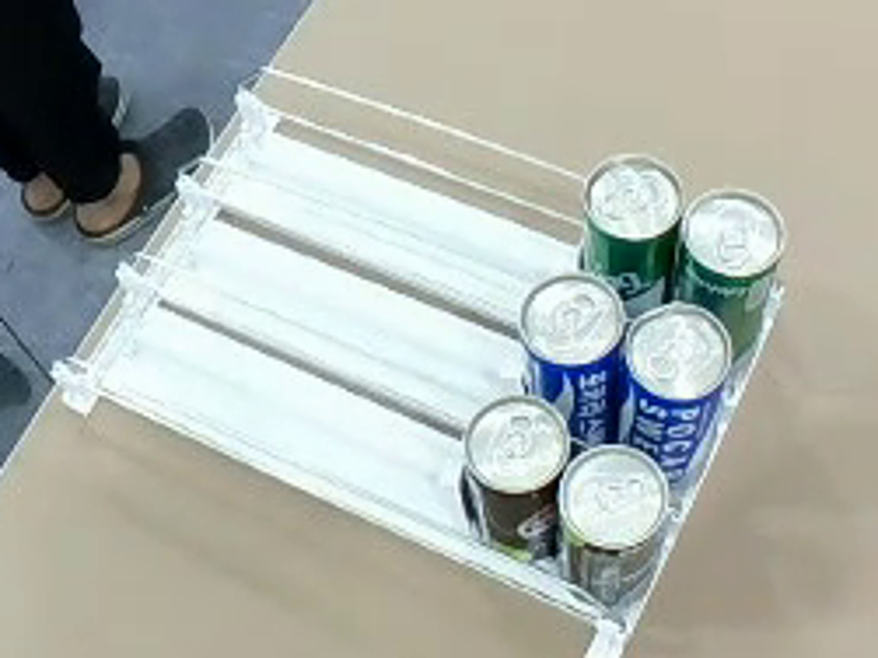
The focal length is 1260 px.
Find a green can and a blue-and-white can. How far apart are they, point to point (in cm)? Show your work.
Green can: at (732, 229), depth ≈ 60.6 cm
Blue-and-white can: at (568, 316), depth ≈ 60.4 cm
Offset across the image ≈ 9.7 cm
Depth offset = 60.6 - 60.4 = 0.2 cm
Distance = √(offset across the image² + depth offset²) = √(9.7² + 0.2²) = 9.7 cm
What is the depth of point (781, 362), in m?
0.723
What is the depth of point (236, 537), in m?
0.738
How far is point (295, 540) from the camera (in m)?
0.731
